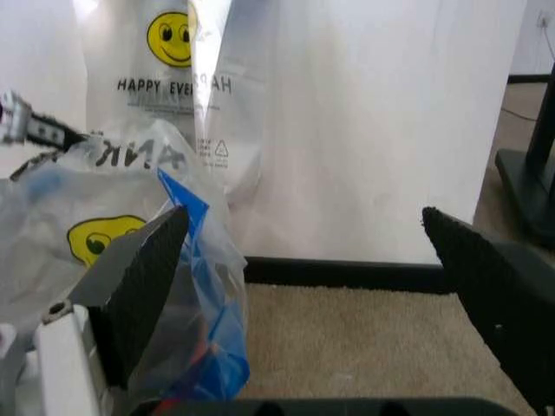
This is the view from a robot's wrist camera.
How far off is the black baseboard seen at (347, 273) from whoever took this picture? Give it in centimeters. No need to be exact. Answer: 59
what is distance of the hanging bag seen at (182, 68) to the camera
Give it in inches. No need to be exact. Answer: 18
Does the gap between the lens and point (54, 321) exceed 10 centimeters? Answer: No.
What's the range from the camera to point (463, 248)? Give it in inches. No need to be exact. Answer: 4
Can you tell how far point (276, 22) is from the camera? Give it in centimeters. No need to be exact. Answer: 45
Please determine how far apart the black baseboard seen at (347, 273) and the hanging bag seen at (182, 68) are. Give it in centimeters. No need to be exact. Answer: 43
